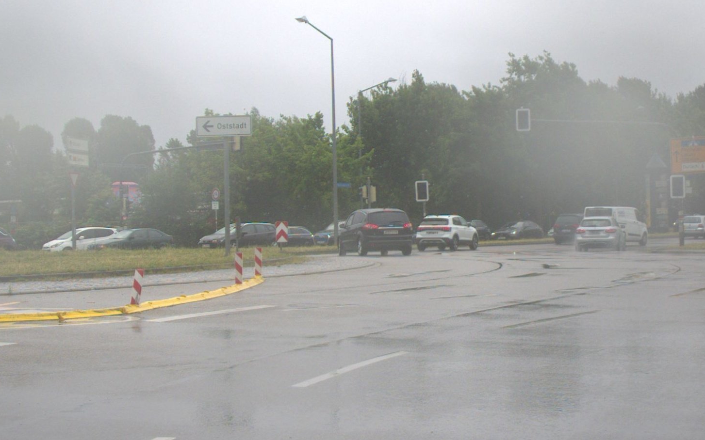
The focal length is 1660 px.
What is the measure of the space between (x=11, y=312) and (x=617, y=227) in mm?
47295

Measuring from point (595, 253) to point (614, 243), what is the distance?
2.88 feet

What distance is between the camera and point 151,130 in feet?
120

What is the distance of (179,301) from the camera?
22.5 metres

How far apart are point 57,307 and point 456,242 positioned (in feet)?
166

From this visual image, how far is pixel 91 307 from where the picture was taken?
2245 centimetres

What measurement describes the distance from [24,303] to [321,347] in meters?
5.36

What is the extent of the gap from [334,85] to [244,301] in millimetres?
13864

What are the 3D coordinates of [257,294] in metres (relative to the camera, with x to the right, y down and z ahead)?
(-1.50, 1.17, 26.42)

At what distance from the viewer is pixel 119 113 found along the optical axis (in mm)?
36661

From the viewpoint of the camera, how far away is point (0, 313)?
21463mm

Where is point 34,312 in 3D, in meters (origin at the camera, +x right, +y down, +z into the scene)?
(-4.13, 1.20, 21.53)

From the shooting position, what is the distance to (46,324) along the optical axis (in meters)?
19.9

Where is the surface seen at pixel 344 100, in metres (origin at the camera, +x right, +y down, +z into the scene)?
(-0.19, -2.64, 36.87)

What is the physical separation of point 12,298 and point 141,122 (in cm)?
1272

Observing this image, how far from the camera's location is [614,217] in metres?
66.9

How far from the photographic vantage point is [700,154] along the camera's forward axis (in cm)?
6986

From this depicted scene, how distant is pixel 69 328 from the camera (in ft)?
62.1
